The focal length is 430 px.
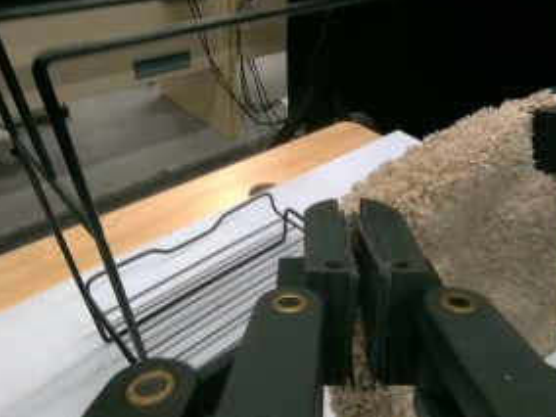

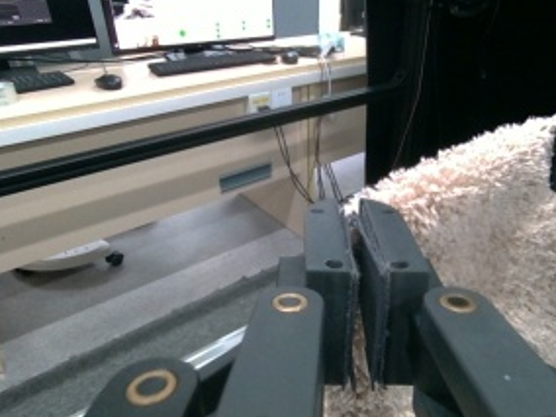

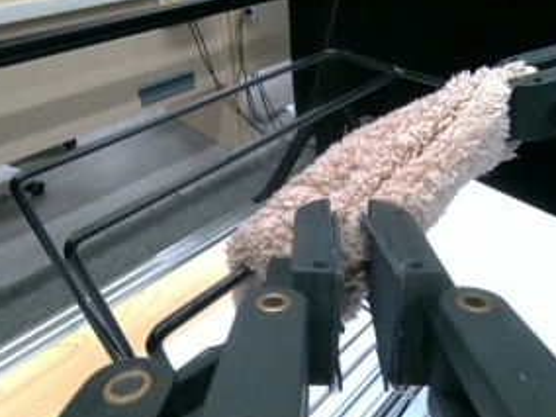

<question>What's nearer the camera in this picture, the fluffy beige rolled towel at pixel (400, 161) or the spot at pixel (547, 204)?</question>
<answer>fluffy beige rolled towel at pixel (400, 161)</answer>
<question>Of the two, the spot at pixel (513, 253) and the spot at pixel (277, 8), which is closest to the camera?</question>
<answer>spot at pixel (513, 253)</answer>
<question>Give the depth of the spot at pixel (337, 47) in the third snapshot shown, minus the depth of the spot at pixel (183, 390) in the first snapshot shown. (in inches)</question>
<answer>52.9</answer>
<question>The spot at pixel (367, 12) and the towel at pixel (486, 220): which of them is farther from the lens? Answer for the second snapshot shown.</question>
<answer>spot at pixel (367, 12)</answer>
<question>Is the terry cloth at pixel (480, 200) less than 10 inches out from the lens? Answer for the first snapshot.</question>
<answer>Yes</answer>
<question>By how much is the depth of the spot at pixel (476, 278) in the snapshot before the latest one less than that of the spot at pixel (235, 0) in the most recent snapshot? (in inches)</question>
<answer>36.8</answer>
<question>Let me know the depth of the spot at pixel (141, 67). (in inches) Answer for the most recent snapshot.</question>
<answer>54.2</answer>
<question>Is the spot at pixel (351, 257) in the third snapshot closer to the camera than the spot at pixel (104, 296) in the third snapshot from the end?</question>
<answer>Yes</answer>
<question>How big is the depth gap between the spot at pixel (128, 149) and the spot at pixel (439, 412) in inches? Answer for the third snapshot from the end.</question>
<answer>65.9</answer>
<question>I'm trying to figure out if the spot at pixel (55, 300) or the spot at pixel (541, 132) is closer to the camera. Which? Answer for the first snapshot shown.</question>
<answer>spot at pixel (541, 132)</answer>
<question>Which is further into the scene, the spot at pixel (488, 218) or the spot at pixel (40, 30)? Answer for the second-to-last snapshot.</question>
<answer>spot at pixel (40, 30)</answer>
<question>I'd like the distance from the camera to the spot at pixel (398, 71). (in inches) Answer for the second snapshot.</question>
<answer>52.0</answer>
